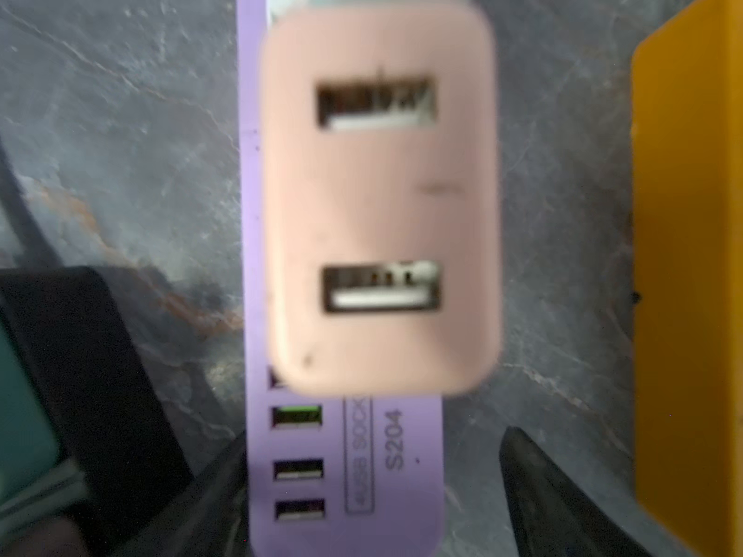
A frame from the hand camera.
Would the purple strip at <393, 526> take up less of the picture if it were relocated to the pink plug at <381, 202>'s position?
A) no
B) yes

A

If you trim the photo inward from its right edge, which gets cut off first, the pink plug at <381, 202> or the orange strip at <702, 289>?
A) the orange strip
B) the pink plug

A

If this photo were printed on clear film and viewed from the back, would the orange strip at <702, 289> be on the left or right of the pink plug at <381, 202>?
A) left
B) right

A

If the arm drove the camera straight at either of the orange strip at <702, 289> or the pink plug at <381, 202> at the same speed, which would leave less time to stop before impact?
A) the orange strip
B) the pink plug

B

